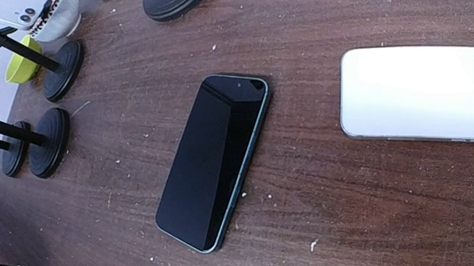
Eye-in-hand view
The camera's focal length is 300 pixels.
1. If you use the white phone at 419,94 as a reference, is the dark teal-rimmed phone at 213,160 on the left or the right in the photo?
left
2. To get the white phone at 419,94 to the dark teal-rimmed phone at 213,160, which way does it have to go in the frame: down or up?
down
